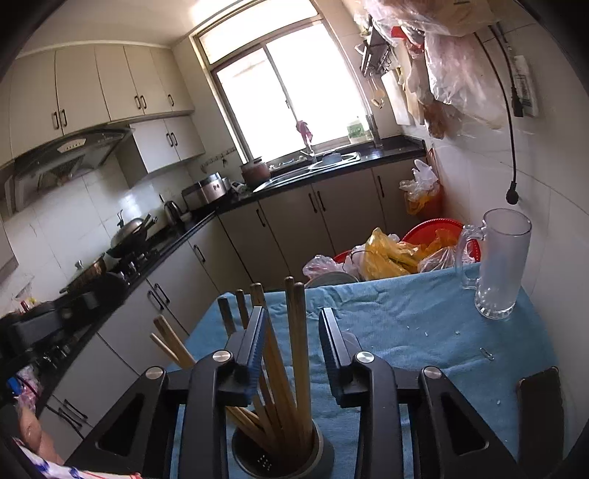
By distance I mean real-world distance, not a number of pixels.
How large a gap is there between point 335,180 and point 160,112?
1.435 m

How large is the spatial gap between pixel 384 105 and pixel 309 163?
748 millimetres

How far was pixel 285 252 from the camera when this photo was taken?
1.601 meters

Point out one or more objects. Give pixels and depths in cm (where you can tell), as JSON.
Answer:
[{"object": "clear glass mug", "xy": [501, 265]}, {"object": "holder", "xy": [324, 453]}, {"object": "blue cloth", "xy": [405, 332], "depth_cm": 30.5}, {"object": "paper clip", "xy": [488, 354]}]

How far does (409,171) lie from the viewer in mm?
1072

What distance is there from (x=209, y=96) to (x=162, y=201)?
3.430ft

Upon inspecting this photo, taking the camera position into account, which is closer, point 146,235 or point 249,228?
point 146,235

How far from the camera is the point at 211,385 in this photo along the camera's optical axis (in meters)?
0.061

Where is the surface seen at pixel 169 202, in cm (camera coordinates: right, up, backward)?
(-101.2, 43.8, -165.4)

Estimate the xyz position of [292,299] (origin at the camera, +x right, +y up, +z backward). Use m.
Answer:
(0.001, -0.027, -0.136)

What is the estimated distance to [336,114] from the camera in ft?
5.041

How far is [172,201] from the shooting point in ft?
5.479

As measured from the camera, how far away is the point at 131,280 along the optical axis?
0.916 meters

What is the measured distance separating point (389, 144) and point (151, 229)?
1911 mm

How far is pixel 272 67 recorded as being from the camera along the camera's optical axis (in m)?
1.409

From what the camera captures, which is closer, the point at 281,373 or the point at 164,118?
the point at 281,373

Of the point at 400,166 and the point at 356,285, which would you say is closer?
the point at 356,285

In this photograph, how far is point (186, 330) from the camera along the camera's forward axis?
3.743ft
